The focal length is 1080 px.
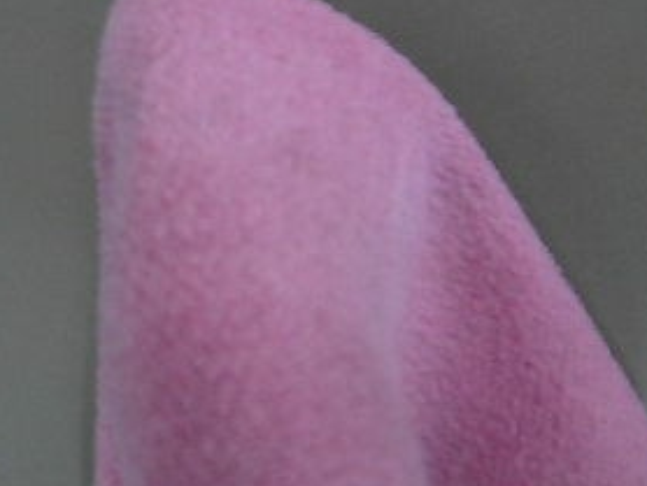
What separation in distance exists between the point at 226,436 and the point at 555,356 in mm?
57

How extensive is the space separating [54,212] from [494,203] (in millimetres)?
71

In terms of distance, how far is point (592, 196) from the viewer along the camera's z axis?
179 mm

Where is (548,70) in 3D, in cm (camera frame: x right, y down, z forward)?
(3.5, -2.7, 17.1)

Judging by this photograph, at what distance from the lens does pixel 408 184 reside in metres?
0.159

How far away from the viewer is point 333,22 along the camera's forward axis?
0.519ft

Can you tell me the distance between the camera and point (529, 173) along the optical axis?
17.7cm

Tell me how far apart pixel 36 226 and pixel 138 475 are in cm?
5.0

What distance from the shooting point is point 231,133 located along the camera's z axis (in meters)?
0.145

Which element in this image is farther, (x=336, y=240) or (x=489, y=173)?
(x=489, y=173)

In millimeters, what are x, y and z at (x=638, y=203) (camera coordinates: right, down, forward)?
(50, -7, 180)

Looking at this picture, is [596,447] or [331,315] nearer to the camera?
[331,315]

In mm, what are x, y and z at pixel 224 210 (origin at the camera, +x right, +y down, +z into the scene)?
(-13, -4, 142)

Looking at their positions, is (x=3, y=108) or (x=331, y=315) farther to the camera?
(x=3, y=108)

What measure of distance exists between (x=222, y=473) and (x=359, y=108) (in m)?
0.054

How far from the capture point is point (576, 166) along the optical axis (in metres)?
0.177

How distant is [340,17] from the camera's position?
160 millimetres

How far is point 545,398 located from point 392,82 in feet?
0.174

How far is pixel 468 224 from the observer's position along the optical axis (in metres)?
0.165

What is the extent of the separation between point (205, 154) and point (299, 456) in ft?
0.134

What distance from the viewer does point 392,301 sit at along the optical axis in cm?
15.7
